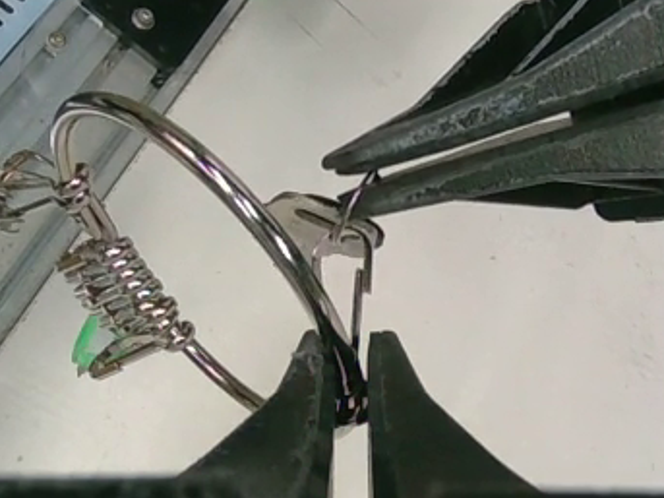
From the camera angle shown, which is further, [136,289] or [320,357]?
[136,289]

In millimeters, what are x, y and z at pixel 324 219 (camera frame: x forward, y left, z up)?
(153, 1, 6)

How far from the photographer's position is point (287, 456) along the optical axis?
3.35 inches

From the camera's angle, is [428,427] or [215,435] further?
[215,435]

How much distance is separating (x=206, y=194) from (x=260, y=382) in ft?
0.413

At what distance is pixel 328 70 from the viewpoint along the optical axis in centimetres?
55.6

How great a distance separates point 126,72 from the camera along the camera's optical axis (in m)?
0.478

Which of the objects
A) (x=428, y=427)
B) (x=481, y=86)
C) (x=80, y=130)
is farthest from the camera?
(x=80, y=130)

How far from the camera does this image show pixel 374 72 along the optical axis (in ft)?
1.900

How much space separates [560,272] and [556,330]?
0.170ft

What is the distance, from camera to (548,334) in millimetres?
629

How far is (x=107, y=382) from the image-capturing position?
43.9cm

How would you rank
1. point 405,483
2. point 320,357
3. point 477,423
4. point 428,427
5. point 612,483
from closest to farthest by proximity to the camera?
1. point 405,483
2. point 428,427
3. point 320,357
4. point 477,423
5. point 612,483

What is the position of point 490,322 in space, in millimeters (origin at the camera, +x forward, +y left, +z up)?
(597, -127, -59)

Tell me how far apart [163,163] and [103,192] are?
0.140 ft

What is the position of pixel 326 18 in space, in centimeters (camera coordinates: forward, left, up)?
(56.4, 0.4, 17.1)

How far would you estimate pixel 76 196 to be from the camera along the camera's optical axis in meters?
0.175

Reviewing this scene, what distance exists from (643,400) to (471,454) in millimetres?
663

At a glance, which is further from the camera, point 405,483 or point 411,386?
point 411,386

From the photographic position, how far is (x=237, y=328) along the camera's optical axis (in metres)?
0.486

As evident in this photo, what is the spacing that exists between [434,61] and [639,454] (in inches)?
15.47

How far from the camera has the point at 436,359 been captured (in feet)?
1.848

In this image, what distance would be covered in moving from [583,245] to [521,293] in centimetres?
9.5
